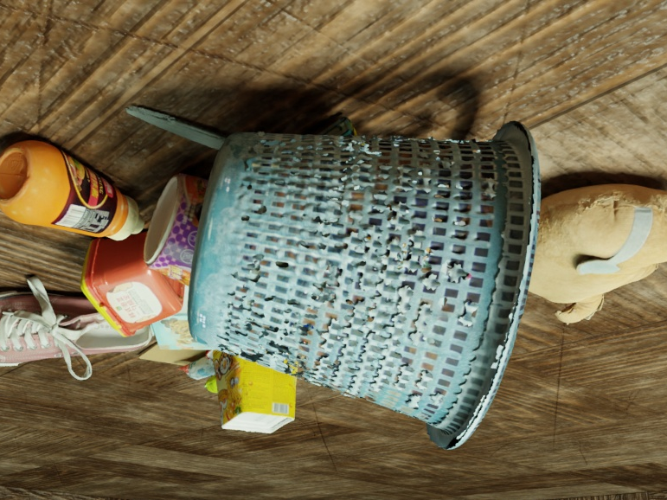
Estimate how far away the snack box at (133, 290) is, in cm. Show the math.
Edge pixels: (95, 238), (156, 321)
Actual size ≈ 10.3 cm
Size in pixels = √((156 - 95)² + (321 - 238)²) = 103 px
Focal length ≈ 790 px
Depth = focal length × actual size / size in pixels = 790 × 10.3 / 103 = 79.0 cm
